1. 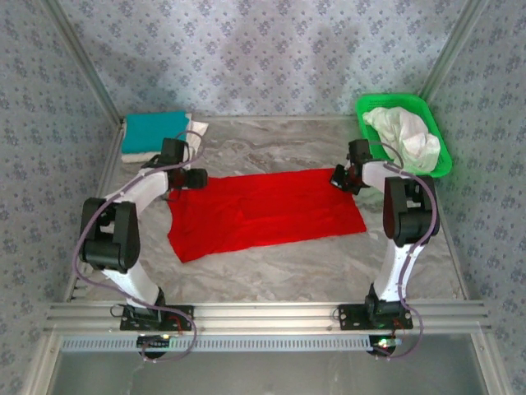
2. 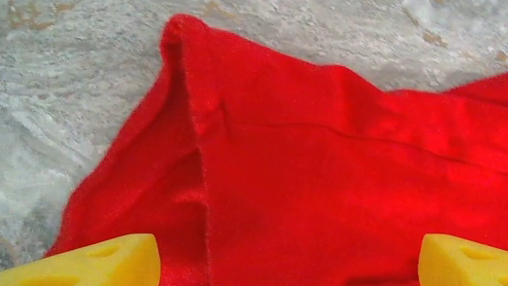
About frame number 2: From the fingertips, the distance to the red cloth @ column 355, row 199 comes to 6.4 centimetres.
